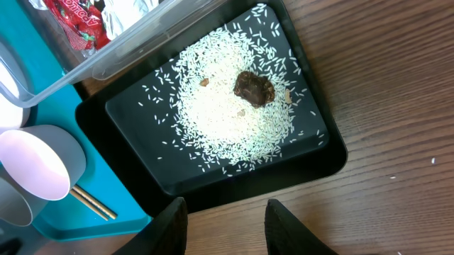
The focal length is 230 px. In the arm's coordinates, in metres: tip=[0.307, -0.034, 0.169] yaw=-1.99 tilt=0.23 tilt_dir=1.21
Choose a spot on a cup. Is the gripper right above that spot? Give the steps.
Cup: pixel (43, 160)
Spot straight below the gripper: (261, 97)
Offset right in the picture ~ -0.318 m
Offset up in the picture ~ -0.122 m
Picture right, in the arm's axes = (cos(yaw), sin(yaw)) = (cos(-1.99), sin(-1.99)) = (-0.407, -0.913)
Picture up, in the arm's axes = (-sin(yaw), cos(yaw)) = (0.913, -0.407)
Move = offset right * picture right + offset up * picture up = -0.318 * (-0.407, -0.913) + (-0.122) * (0.913, -0.407) = (0.018, 0.340) m
Goal = tip + move = (0.307, -0.034) + (0.018, 0.340) = (0.325, 0.306) m
Distance to move = sqrt(0.018**2 + 0.340**2) = 0.340 m
Lined up (within 0.02 m)? 0.340 >= 0.02, so no
